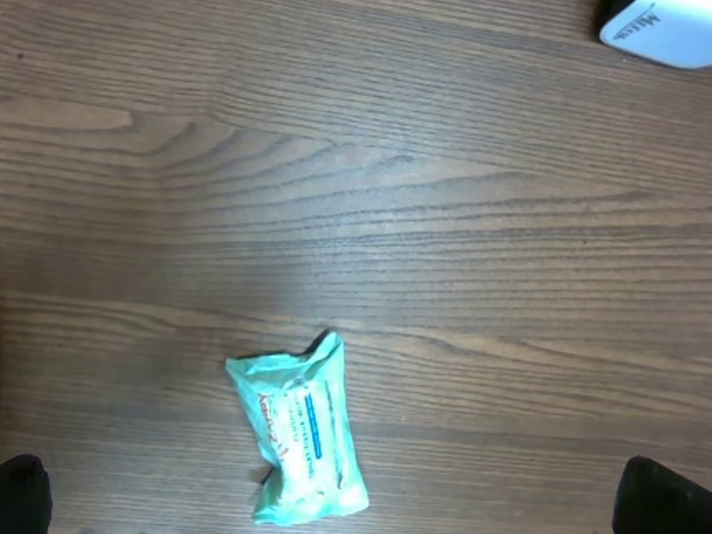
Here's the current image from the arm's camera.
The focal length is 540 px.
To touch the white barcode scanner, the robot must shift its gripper 0.230 m right, 0.075 m up and 0.311 m forward.
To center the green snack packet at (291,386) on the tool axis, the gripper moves 0.022 m left and 0.133 m down.
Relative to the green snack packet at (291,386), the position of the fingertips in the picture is lower.
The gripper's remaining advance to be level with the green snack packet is 0.218 m.
